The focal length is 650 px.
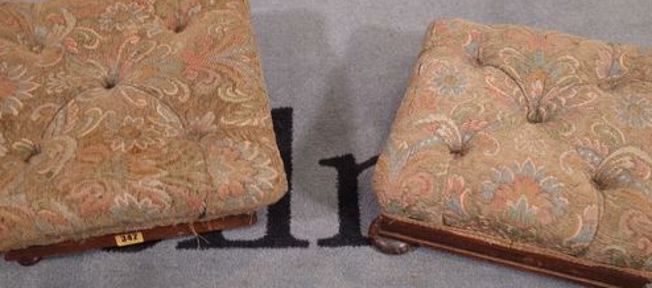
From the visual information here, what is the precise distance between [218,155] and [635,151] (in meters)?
0.57

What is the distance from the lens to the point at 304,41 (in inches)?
52.9

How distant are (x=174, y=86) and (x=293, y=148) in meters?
0.31

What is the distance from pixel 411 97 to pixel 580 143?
242mm

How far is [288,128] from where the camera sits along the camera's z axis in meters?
1.22

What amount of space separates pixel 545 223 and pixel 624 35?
71 cm

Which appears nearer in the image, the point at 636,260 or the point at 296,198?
the point at 636,260

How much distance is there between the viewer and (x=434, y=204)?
878 millimetres

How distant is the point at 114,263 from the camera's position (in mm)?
1064

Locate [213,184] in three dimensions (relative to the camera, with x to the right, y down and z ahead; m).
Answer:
(-0.15, 0.05, 0.87)

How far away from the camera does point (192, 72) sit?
95cm

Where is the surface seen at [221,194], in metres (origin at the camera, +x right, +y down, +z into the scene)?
(-0.14, 0.07, 0.88)

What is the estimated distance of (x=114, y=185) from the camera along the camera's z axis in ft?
2.80

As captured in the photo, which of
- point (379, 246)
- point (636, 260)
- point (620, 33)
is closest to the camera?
point (636, 260)

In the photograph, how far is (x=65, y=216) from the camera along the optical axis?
2.81 feet

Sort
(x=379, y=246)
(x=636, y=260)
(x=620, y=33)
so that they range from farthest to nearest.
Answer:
1. (x=620, y=33)
2. (x=379, y=246)
3. (x=636, y=260)

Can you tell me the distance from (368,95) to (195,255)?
1.48 feet

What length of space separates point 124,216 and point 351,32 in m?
0.67

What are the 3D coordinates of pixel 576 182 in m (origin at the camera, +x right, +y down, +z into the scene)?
(0.33, 0.05, 0.86)

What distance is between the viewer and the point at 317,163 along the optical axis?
1.18m

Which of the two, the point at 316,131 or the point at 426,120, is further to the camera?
the point at 316,131

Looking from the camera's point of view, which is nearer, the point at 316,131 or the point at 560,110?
the point at 560,110

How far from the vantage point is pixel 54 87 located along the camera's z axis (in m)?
0.94
